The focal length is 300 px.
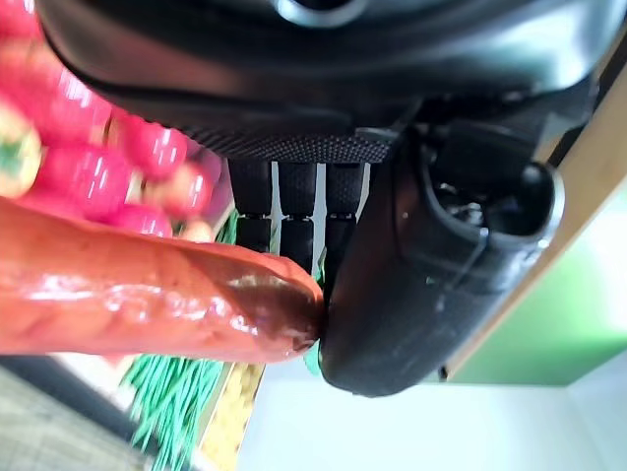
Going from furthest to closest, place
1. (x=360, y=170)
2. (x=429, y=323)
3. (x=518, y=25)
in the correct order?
(x=360, y=170) > (x=429, y=323) > (x=518, y=25)

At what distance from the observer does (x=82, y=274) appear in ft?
0.237

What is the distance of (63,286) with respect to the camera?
0.227 feet

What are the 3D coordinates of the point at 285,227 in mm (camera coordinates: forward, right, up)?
(154, -14, 4)

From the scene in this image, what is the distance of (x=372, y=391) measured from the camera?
8.3 cm

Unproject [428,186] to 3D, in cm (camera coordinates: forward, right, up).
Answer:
(5.2, 2.0, 0.9)

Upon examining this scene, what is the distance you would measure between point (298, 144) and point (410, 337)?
55 millimetres

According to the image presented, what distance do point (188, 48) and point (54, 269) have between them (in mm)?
58

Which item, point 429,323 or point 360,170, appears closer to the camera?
point 429,323

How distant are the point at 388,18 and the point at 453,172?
0.088 feet

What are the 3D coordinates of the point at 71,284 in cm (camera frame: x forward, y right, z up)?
(7.0, -5.5, -1.1)

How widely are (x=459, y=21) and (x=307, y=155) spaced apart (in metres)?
0.050

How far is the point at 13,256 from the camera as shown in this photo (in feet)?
0.211

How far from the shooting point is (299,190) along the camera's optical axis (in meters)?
0.143

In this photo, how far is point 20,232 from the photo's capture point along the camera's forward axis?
0.227 ft

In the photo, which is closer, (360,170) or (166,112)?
(166,112)

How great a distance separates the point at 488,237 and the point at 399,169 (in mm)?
20

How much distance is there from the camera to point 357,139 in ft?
0.237

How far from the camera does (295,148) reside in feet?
0.267

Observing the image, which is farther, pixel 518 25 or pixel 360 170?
pixel 360 170

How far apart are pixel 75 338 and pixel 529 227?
0.328ft

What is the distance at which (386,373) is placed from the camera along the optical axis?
0.076 m

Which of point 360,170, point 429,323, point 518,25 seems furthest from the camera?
point 360,170
